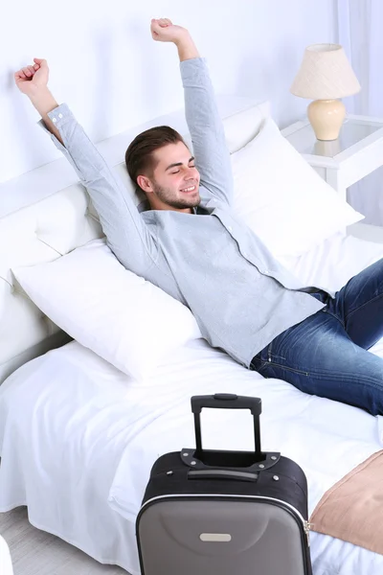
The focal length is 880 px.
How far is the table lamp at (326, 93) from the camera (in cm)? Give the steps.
Edge pixels: (324, 43), (324, 140)
Actual size ≈ 34.3 cm
Size in pixels = 140 - 43 = 97 px
Distance from the camera = focal length · actual size / size in pixels = 880 · 34.3 / 97 = 311.2 cm
